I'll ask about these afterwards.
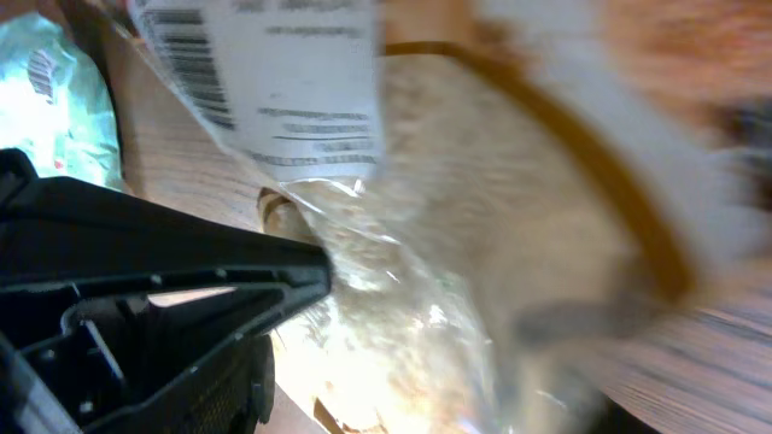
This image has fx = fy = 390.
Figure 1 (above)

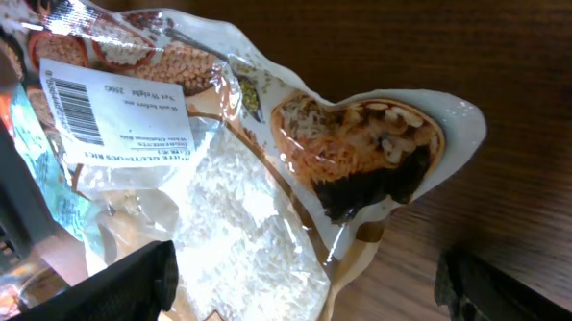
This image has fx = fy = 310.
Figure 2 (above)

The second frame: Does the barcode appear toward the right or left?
left
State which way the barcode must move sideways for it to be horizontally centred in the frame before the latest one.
right
